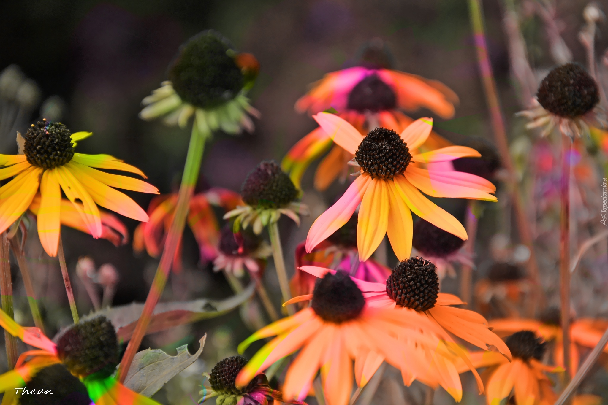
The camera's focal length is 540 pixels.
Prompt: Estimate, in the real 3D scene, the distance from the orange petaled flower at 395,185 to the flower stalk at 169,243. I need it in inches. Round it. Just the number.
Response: 3

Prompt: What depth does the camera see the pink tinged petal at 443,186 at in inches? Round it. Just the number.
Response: 6

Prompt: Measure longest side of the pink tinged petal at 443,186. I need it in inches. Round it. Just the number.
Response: 1

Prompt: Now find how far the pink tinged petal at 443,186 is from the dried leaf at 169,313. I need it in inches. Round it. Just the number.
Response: 4

